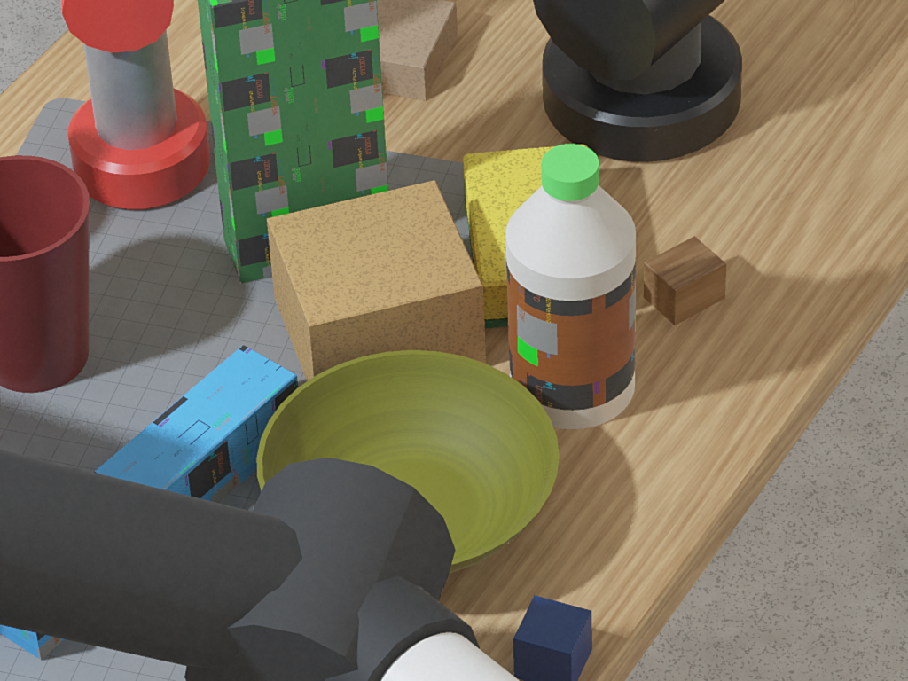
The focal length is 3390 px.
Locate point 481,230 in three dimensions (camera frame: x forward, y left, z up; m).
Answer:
(1.916, -0.016, 0.062)

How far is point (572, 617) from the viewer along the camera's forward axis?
1.717m

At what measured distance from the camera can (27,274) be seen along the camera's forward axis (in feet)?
5.934

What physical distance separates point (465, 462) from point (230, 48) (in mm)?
256

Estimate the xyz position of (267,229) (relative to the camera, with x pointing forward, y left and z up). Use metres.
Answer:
(1.920, 0.106, 0.063)

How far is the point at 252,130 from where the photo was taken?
6.124ft

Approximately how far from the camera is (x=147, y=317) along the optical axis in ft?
6.320

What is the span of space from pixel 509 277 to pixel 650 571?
17.4 centimetres

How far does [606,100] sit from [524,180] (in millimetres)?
86

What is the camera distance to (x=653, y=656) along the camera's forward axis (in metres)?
2.771

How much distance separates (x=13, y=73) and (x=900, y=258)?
5.120 feet

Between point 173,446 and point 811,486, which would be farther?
point 811,486

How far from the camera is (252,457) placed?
1.828 meters

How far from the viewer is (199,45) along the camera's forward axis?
209.8 cm

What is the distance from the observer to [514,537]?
174.9cm

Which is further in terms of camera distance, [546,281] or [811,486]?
[811,486]

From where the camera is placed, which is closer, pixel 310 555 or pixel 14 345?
pixel 310 555
